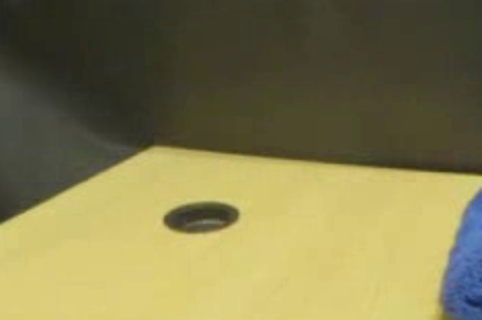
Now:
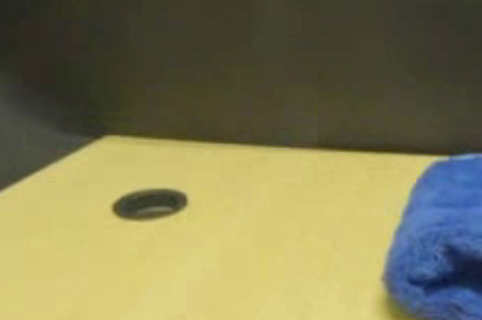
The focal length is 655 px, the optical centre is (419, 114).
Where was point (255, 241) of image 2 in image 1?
[309, 257]
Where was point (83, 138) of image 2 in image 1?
[132, 149]
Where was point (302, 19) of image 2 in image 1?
[356, 36]
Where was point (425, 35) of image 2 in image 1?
[479, 56]
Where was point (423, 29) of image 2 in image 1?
[477, 49]
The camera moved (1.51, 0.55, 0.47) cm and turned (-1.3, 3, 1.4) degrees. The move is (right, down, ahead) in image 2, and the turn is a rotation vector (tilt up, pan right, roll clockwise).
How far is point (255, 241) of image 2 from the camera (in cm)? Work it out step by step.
Match in image 1: (309, 257)
Lens distortion: too large to triangulate
Depth: about 40.2 cm
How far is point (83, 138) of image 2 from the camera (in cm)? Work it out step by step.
Match in image 1: (132, 149)
Lens distortion: too large to triangulate
Depth: about 61.6 cm
